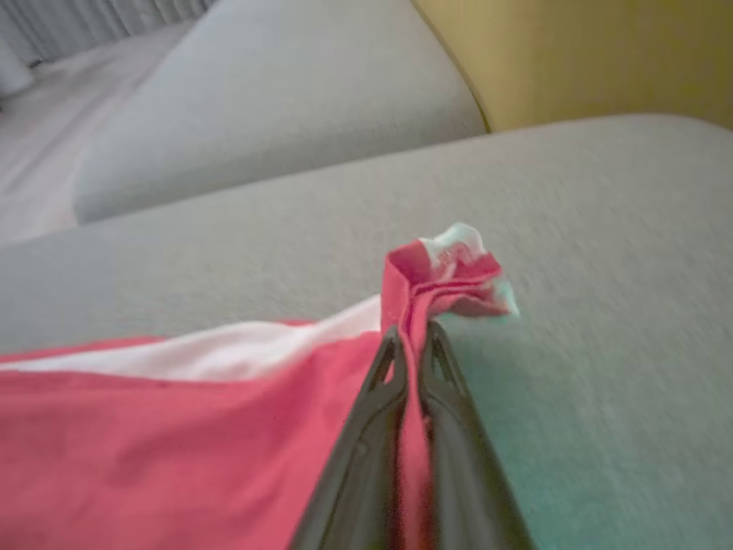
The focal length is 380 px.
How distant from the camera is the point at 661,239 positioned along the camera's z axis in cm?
19.9

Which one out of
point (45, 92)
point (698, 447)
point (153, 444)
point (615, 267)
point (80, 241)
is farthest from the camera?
point (45, 92)

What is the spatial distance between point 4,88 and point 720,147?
3.62 m

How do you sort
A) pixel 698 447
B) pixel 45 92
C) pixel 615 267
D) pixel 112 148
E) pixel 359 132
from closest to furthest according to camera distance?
pixel 698 447 < pixel 615 267 < pixel 359 132 < pixel 112 148 < pixel 45 92

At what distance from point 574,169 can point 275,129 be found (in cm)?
35.0

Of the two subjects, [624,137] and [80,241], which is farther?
[80,241]

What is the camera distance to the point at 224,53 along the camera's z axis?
2.289ft

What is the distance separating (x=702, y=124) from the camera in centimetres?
28.6

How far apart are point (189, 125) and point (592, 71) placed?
479 millimetres

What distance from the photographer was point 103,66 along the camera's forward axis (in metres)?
2.60

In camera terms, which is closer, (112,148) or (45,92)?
(112,148)

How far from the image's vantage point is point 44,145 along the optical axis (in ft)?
5.94

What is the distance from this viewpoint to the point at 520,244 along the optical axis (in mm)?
215

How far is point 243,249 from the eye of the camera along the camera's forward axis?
267 mm

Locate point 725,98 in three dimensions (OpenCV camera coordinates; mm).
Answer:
(399, -199, 381)

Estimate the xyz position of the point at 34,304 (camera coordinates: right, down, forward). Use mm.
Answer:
(-229, 21, 280)

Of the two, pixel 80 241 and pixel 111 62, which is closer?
pixel 80 241

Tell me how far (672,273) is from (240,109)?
514 mm

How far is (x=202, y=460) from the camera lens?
164 mm

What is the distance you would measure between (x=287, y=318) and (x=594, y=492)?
0.16 meters

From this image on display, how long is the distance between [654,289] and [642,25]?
30.9cm

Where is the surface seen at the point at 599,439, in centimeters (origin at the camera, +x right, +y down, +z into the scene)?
(9.2, 6.5, 13.5)

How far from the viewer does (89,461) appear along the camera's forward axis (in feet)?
0.57
